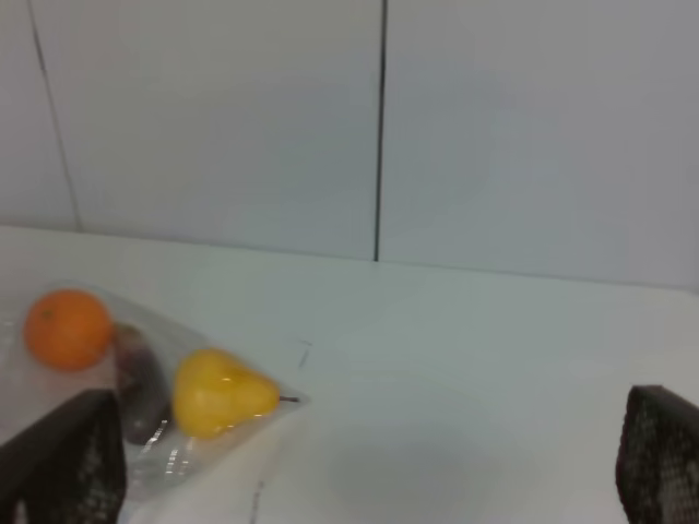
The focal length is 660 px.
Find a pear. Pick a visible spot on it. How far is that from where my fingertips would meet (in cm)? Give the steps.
Where the fingertips would meet: pixel (372, 434), depth ≈ 12.0 cm
Pear: pixel (220, 393), depth ≈ 54.1 cm
Forward = object depth − fingertip depth = 54.1 − 12.0 = 42.1 cm
Right of the fingertips ≈ -10.9 cm
Down from the fingertips ≈ 7.4 cm
Total distance = √(forward² + right² + down²) = √(42.1² + (-10.9)² + 7.4²) = 44.1 cm
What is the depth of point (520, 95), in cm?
64.4
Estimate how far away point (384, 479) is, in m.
0.53
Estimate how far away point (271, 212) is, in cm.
78.5
